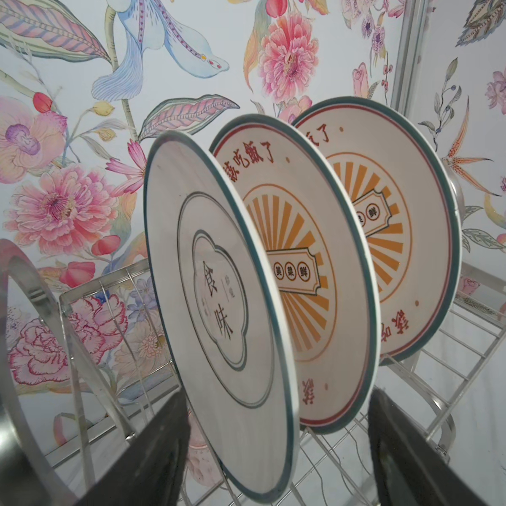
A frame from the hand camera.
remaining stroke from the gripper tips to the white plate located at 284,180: 10.5 cm
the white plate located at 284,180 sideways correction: Right 0.5 cm
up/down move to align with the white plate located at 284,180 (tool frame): Up 4.5 cm
